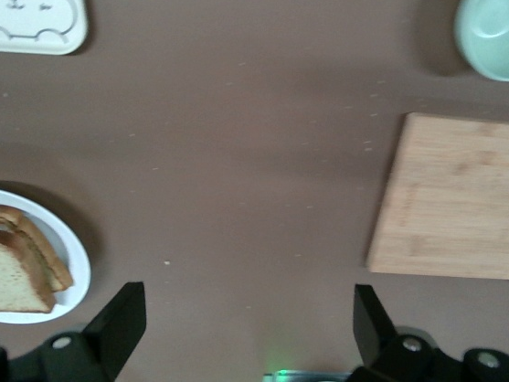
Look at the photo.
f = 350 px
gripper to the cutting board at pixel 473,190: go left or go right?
Should be right.
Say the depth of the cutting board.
The camera is 0.459 m from the cutting board.
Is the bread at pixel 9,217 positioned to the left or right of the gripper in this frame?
That's left.
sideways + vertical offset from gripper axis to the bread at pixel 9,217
Shift 0.317 m to the left and 0.038 m down.
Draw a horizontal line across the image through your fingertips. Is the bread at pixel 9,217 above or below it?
The bread at pixel 9,217 appears above the fingertips in the image.
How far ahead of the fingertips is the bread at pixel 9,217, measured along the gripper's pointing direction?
Around 0.270 m to go.
